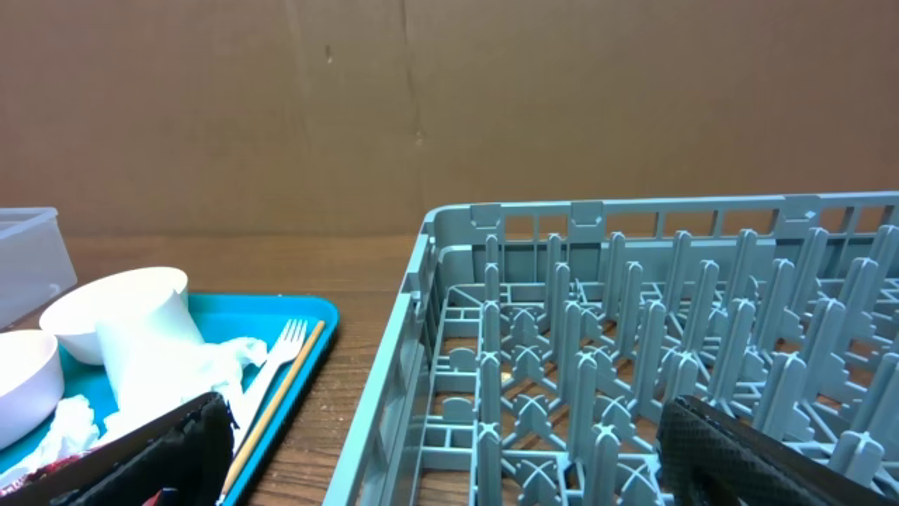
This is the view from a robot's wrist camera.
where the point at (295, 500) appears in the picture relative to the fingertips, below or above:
below
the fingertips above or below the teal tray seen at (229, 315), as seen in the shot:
below
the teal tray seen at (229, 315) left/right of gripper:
left
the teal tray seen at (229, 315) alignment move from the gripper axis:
left: 22.8 centimeters, then down: 18.7 centimeters
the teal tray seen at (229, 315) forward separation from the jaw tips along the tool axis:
33.1 centimeters
